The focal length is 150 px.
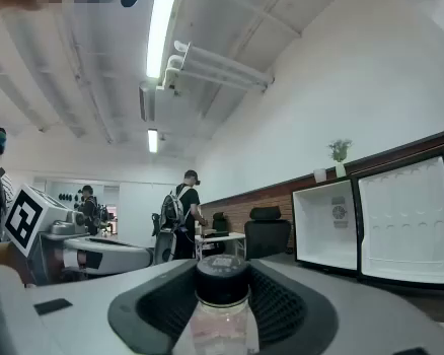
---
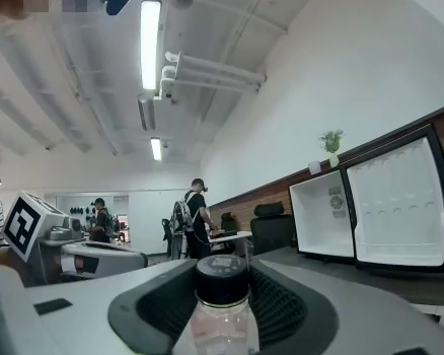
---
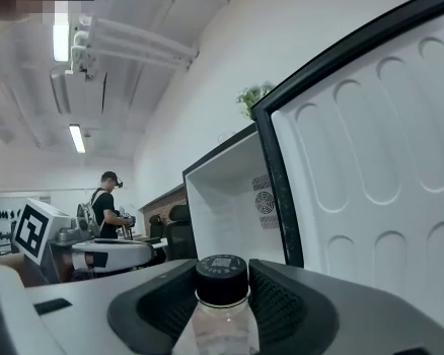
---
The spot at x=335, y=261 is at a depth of 0.15 m.
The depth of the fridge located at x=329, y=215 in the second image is 0.87 m.
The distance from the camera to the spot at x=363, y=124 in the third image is 0.13 m.
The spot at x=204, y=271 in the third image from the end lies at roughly 0.08 m from the camera.
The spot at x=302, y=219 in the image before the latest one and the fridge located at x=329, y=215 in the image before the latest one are 0.19 m apart.
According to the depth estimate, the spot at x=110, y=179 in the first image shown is 4.31 m from the camera.
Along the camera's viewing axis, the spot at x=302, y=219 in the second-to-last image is 0.91 m out.
